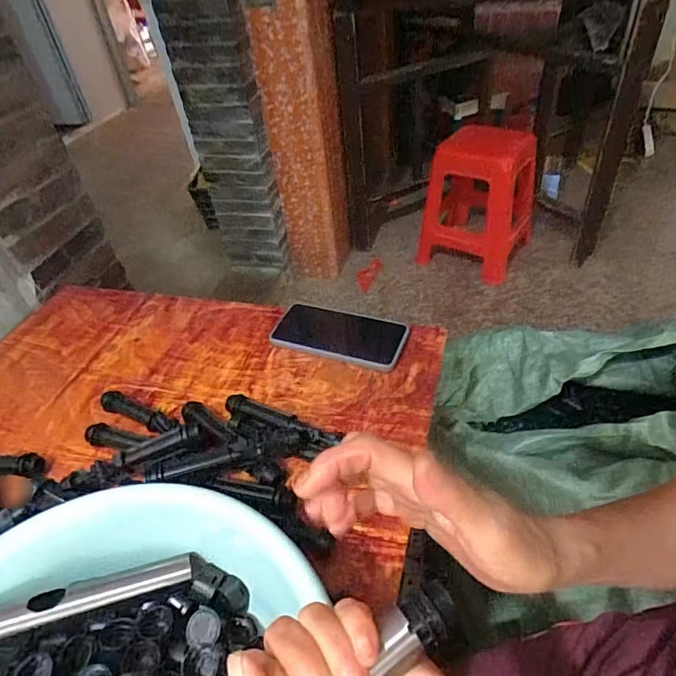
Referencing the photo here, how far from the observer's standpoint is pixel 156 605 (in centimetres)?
36.1

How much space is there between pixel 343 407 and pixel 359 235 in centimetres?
152.1

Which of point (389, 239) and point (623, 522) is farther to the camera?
point (389, 239)

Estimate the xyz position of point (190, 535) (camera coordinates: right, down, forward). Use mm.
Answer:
(-112, 151, 363)

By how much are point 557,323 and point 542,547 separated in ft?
4.679

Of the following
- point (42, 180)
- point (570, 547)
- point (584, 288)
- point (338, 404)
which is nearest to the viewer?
point (570, 547)

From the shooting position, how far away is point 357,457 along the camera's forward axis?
0.235 meters

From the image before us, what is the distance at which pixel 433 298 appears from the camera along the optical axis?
1.659 m

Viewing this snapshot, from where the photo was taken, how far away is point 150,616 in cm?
35.7

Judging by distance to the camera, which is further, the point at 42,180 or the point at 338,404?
the point at 42,180

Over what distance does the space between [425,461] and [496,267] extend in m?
1.654

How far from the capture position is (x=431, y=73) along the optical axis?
1559mm

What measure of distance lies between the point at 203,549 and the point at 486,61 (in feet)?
6.153

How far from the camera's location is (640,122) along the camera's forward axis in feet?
7.221

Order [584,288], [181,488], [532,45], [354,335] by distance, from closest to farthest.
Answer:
[181,488]
[354,335]
[584,288]
[532,45]

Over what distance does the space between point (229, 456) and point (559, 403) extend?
1.984ft

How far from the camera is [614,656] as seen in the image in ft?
1.206

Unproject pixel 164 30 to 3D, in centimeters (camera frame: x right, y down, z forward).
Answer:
(-45.5, -80.7, 124.1)

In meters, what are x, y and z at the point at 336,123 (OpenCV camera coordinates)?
(-0.005, -0.685, 1.508)

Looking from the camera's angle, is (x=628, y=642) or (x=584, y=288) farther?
(x=584, y=288)

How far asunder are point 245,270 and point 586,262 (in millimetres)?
1223

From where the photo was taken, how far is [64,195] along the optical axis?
798mm

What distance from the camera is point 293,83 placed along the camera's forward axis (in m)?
1.336
